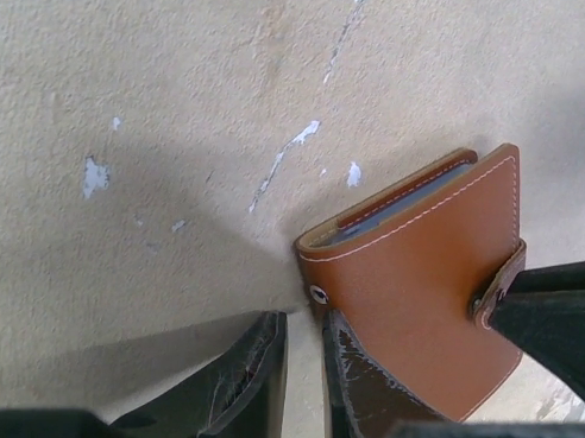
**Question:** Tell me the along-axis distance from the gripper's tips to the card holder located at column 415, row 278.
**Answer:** 1.7 centimeters

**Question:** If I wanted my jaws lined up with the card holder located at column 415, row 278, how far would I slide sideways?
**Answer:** Right 3.5 centimeters

